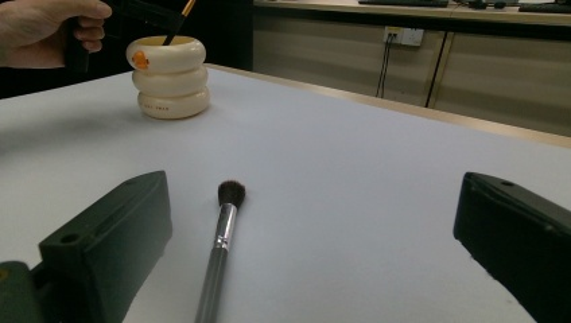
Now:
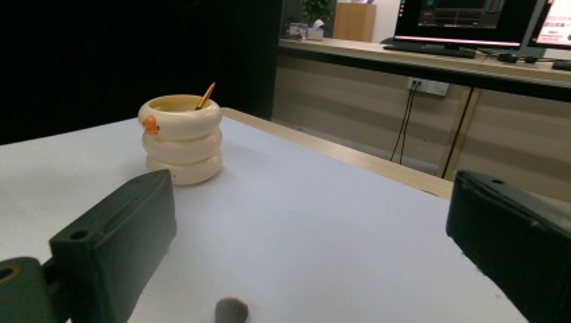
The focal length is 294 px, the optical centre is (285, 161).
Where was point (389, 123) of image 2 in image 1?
[368, 78]
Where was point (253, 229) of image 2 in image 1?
[244, 145]
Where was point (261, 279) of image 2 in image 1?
[255, 176]
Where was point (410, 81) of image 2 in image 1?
[385, 34]
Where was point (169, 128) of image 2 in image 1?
[157, 62]
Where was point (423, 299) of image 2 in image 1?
[391, 179]
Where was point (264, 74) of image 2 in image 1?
[241, 36]
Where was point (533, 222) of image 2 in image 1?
on the gripper
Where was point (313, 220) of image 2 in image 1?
[296, 136]
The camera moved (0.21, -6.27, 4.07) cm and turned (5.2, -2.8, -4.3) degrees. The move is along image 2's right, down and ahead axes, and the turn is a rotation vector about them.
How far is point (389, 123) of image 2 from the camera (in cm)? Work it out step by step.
In image 1: (368, 78)
Lens distortion: small
Corrected for the turn = (368, 78) rotated by (-5.2, 2.8, 4.3) degrees = (387, 112)
Disparity in y = 112 - 123 = -11 px
Pixels from centre = 112 - 161 = -49 px
Depth = (focal length * move down - pixels from centre * move ahead) / disparity = (294 * (-6.27) - (-49) * 4.07) / (-11) = (-1843.38 - (-199.43)) / (-11) = -1643.95 / (-11) = 149.5 cm
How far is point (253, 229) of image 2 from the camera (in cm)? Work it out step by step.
In image 1: (244, 145)
Lens distortion: small
Corrected for the turn = (244, 145) rotated by (-5.2, 2.8, 4.3) degrees = (259, 169)
Disparity in y = 169 - 229 = -60 px
Pixels from centre = 169 - 161 = 8 px
Depth = (focal length * move down - pixels from centre * move ahead) / disparity = (294 * (-6.27) - 8 * 4.07) / (-60) = (-1843.38 - 32.56) / (-60) = -1875.94 / (-60) = 31.3 cm
